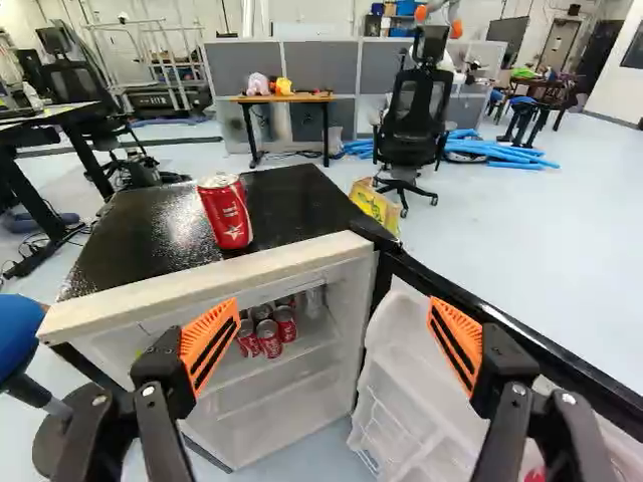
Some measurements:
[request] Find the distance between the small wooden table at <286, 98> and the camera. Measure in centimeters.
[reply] 234.4
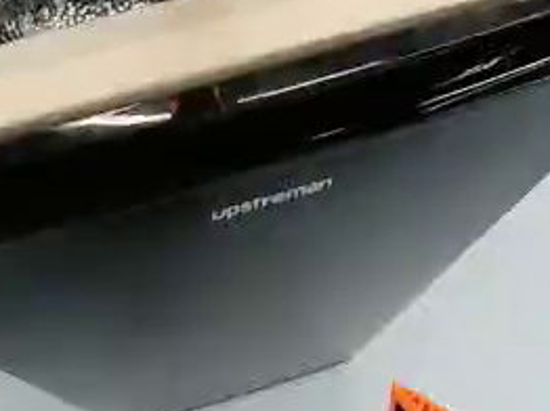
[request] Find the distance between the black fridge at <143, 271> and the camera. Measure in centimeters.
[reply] 31.7
